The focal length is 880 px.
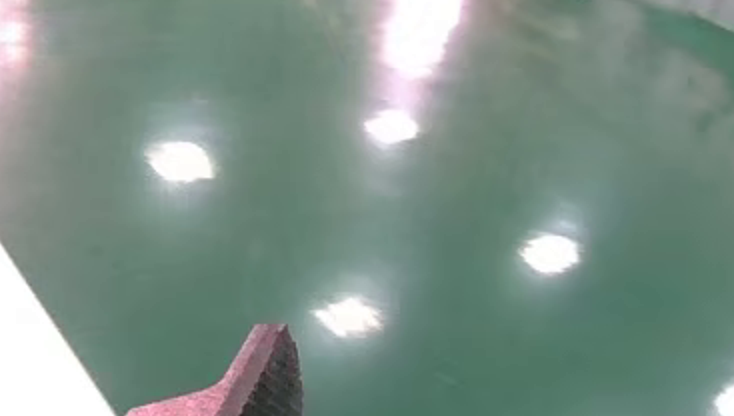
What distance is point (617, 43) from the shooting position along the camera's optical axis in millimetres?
4448

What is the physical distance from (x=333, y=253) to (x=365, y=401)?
556mm

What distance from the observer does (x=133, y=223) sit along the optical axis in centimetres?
232.0

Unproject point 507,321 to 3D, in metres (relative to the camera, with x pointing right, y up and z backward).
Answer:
(0.369, -0.296, -2.251)

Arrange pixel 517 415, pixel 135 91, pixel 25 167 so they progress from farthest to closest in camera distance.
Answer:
1. pixel 135 91
2. pixel 25 167
3. pixel 517 415

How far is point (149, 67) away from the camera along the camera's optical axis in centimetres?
306.7

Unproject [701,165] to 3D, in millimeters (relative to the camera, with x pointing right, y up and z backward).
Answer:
(1344, 180, -3383)

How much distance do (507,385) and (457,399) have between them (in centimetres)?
14.6

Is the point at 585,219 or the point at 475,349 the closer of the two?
the point at 475,349

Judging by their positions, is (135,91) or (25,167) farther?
(135,91)

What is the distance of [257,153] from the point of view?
2736mm

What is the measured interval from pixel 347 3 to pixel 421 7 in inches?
14.64

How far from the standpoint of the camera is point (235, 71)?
3.185 meters

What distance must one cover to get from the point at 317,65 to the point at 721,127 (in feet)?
5.911

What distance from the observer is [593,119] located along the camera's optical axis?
3531mm

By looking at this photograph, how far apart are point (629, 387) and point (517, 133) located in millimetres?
1351

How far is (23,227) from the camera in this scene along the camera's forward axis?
222.3 centimetres

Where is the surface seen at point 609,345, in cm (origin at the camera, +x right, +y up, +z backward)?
(64.5, -36.4, -224.1)

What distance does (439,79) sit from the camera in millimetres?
3521

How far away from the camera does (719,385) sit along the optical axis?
7.162 feet

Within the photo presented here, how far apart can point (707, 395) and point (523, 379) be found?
51.9cm

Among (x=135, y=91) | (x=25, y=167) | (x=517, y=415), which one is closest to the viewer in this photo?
(x=517, y=415)
